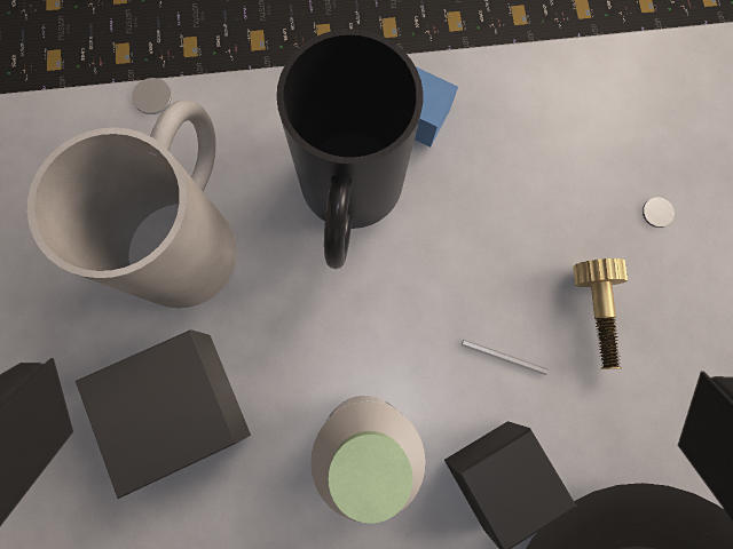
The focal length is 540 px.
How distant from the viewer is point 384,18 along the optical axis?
1.29m

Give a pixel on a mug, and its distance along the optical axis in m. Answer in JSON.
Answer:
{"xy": [352, 118], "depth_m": 0.324}

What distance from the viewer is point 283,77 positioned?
0.24m

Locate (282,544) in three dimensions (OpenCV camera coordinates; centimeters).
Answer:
(-4.7, 15.2, 30.1)

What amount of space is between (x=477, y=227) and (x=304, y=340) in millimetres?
128

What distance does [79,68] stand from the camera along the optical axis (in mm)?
1249

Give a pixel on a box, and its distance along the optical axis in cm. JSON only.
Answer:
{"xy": [162, 411], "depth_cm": 27.4}

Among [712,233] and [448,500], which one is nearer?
[448,500]

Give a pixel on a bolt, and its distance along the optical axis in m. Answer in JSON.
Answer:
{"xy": [603, 301], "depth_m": 0.310}

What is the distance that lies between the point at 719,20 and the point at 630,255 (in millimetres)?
1340

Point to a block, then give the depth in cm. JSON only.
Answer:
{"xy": [510, 484], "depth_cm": 26.8}

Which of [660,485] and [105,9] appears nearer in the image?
[660,485]

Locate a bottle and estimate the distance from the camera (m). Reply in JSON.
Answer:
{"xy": [368, 460], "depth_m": 0.192}

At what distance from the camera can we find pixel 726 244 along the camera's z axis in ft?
1.11

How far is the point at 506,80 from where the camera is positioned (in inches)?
14.05

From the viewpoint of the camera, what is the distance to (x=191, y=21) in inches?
50.30

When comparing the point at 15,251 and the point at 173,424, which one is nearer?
the point at 173,424

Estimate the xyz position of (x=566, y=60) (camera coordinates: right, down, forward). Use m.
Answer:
(0.134, -0.144, 0.360)

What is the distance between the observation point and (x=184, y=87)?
351mm

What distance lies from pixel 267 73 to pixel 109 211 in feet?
0.45

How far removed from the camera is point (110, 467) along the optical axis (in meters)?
0.27

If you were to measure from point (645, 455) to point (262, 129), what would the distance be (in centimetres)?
30.6
